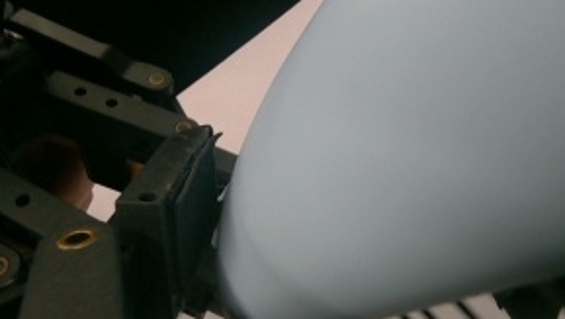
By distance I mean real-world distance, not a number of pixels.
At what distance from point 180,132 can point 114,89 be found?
30 mm

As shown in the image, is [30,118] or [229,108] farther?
[229,108]

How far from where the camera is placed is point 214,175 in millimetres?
119

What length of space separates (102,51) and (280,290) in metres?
0.09

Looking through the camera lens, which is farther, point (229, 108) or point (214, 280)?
point (229, 108)

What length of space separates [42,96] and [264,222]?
7.2 cm

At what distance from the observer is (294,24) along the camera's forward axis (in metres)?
0.50

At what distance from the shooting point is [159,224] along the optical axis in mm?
91

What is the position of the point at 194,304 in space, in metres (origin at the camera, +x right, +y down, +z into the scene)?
(-0.022, 0.037, 0.111)

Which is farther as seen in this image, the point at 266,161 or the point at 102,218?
the point at 102,218

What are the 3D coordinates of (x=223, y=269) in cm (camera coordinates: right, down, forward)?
(-1.3, 2.5, 9.7)

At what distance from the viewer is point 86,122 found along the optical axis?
11.4cm

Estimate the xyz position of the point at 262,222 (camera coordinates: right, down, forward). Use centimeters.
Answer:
(-0.4, 1.2, 8.0)

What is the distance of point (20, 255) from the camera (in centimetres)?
8.3

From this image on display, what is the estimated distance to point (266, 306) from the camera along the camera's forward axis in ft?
0.27

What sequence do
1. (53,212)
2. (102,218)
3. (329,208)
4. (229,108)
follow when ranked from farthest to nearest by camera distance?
(229,108), (102,218), (53,212), (329,208)

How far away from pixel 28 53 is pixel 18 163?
0.04 meters

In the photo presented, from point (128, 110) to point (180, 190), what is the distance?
2.8cm

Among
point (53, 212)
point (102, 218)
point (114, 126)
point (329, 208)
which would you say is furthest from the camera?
point (102, 218)

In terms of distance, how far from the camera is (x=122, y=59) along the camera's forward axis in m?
0.12

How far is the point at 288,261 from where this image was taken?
0.244 ft

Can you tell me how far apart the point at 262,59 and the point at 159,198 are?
389mm

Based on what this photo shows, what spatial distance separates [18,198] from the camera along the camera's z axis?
0.09 m
